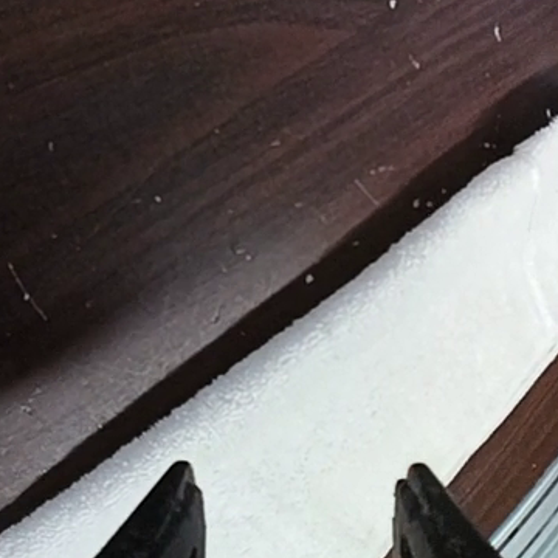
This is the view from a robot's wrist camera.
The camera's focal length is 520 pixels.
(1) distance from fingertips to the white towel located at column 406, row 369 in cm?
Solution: 10 cm, roughly.
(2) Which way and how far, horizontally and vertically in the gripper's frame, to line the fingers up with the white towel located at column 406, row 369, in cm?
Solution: Move 4 cm to the right and 4 cm down.
